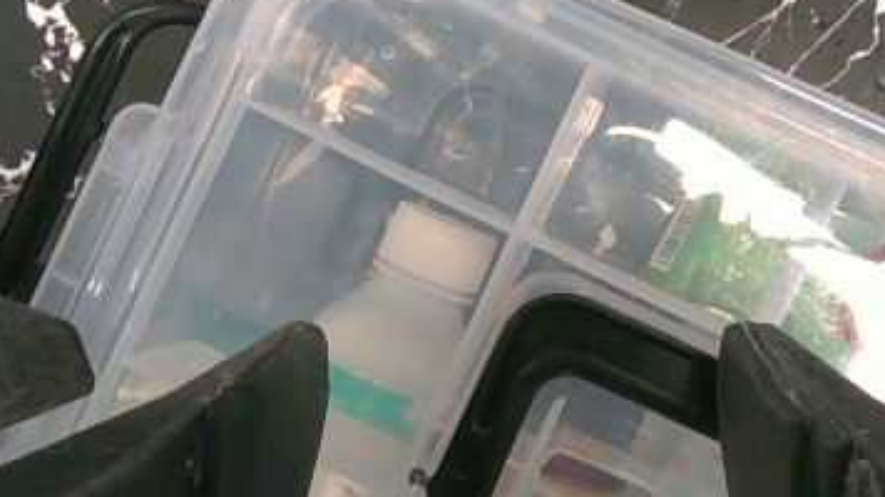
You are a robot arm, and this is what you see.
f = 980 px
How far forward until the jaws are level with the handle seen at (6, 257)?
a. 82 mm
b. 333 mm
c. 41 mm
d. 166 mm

c.

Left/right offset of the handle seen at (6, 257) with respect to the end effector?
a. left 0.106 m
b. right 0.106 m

a.

